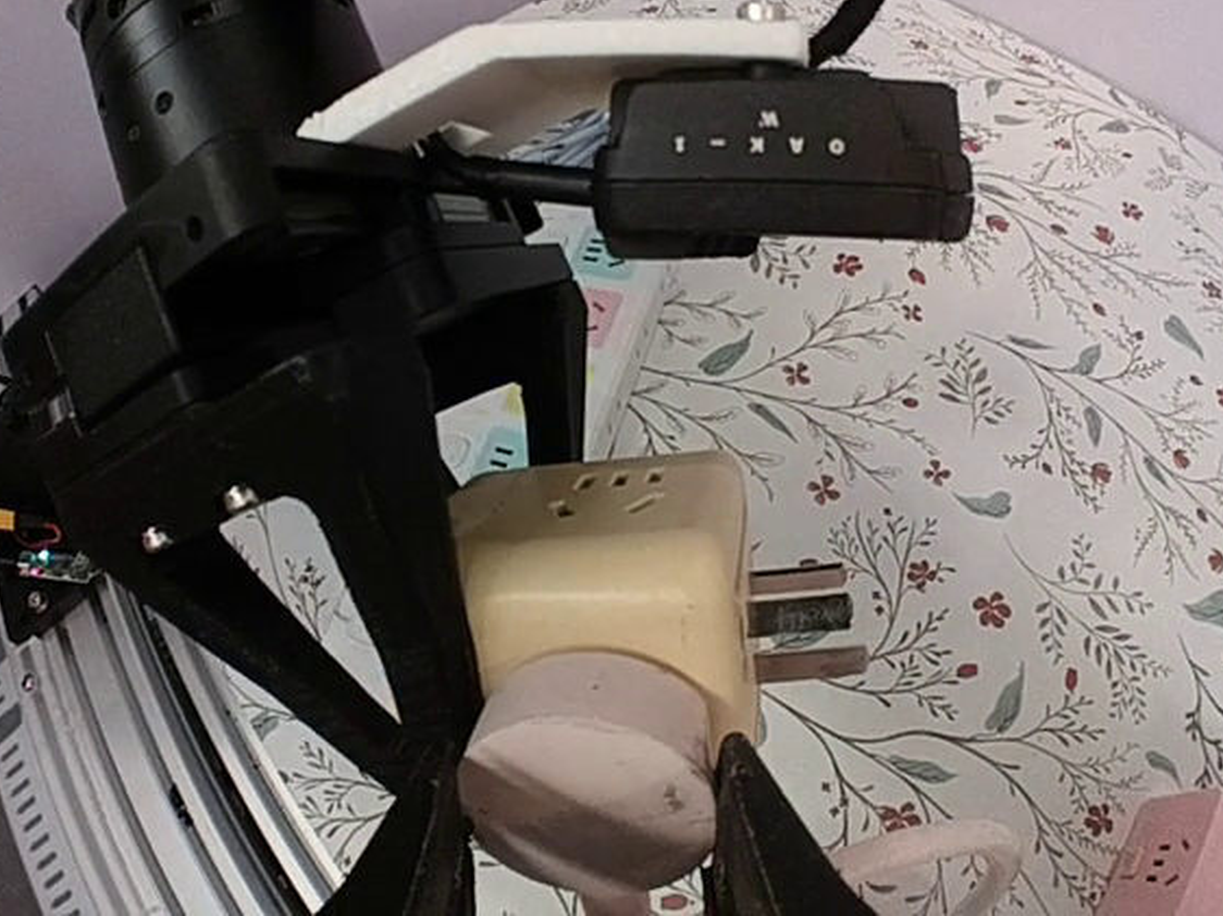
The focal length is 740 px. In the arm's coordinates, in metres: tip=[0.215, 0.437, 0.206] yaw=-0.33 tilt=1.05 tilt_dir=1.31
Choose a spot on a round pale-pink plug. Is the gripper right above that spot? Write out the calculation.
Round pale-pink plug: at (582, 786)
Where the gripper would land: (588, 773)
Gap right in the image ≈ 0.000 m
Gap up in the image ≈ -0.003 m
Image right, in the arm's axes = (cos(yaw), sin(yaw)) = (cos(-0.33), sin(-0.33)) = (0.946, -0.324)
Image up, in the arm's axes = (-sin(yaw), cos(yaw)) = (0.324, 0.946)
Move = gap right × image right + gap up × image up = 0.000 × (0.946, -0.324) + (-0.003) × (0.324, 0.946) = (-0.001, -0.003) m
Target = tip + move = (0.215, 0.437) + (-0.001, -0.003) = (0.214, 0.434) m
Length of the move = √((-0.001)² + (-0.003)²) = 0.003 m
Lined up (within 0.02 m)? 0.003 < 0.02, so yes
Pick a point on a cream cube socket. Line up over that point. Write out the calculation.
Cream cube socket: at (599, 579)
Where the gripper would land: (588, 773)
Gap right in the image ≈ 0.003 m
Gap up in the image ≈ 0.025 m
Image right, in the arm's axes = (cos(yaw), sin(yaw)) = (cos(-0.33), sin(-0.33)) = (0.946, -0.324)
Image up, in the arm's axes = (-sin(yaw), cos(yaw)) = (0.324, 0.946)
Move = gap right × image right + gap up × image up = 0.003 × (0.946, -0.324) + 0.025 × (0.324, 0.946) = (0.011, 0.023) m
Target = tip + move = (0.215, 0.437) + (0.011, 0.023) = (0.226, 0.460) m
Length of the move = √(0.011² + 0.023²) = 0.025 m
Lined up before the move (within 0.02 m)? 0.025 ≥ 0.02, so no
